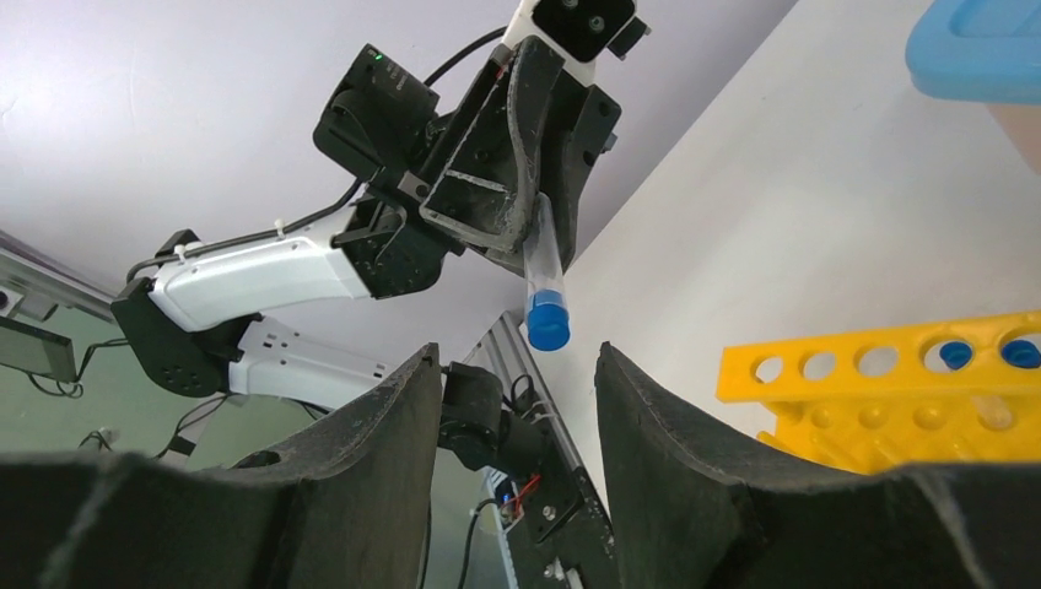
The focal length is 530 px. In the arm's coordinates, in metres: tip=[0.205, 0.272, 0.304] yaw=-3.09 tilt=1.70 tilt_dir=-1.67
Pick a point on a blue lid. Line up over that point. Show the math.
Blue lid: pixel (548, 315)
Spot straight below the gripper: below the picture
Gap right in the picture ≈ 0.010 m
Gap up in the picture ≈ 0.011 m
Picture right, in the arm's axes = (cos(yaw), sin(yaw)) = (cos(-3.09), sin(-3.09)) = (-0.999, -0.052)
Picture up, in the arm's axes = (-sin(yaw), cos(yaw)) = (0.052, -0.999)
Move = gap right · picture right + gap up · picture up = 0.010 · (-0.999, -0.052) + 0.011 · (0.052, -0.999) = (-0.009, -0.012) m
Target = tip + move = (0.205, 0.272) + (-0.009, -0.012) = (0.196, 0.260) m
Length of the move = √((-0.009)² + (-0.012)²) = 0.015 m
Lined up to begin with (within 0.02 m)? 0.015 < 0.02, so yes
